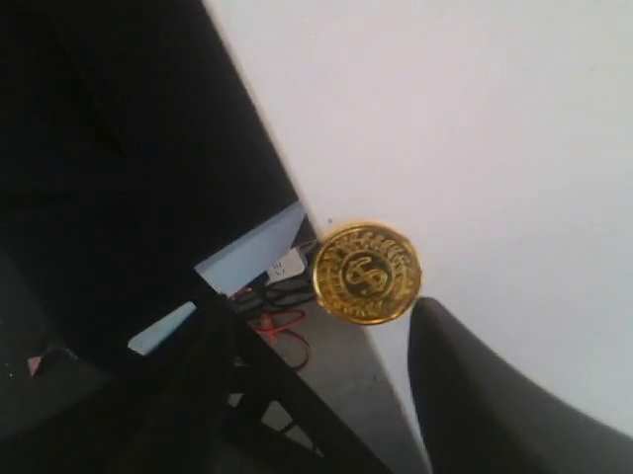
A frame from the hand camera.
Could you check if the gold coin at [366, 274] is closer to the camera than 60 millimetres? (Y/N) N.
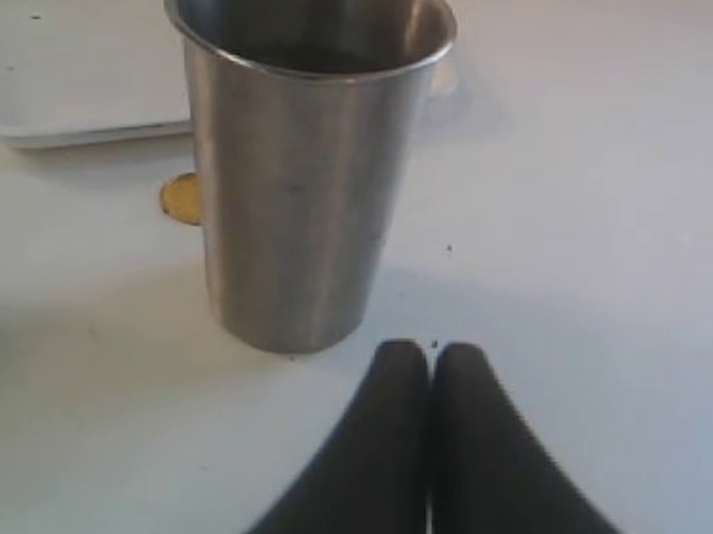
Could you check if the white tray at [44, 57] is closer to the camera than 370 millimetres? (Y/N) N.
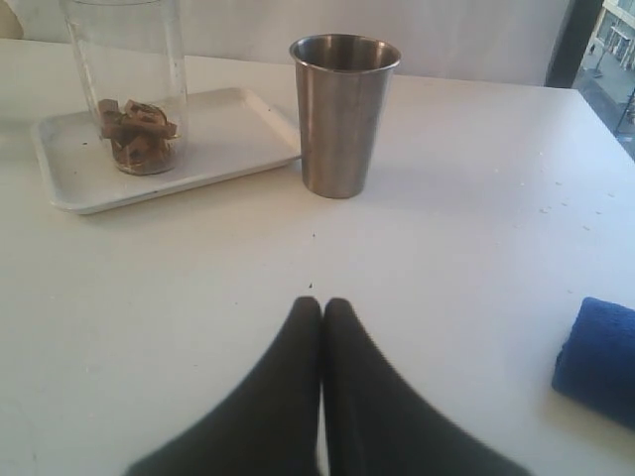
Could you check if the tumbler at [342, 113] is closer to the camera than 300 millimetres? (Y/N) N.
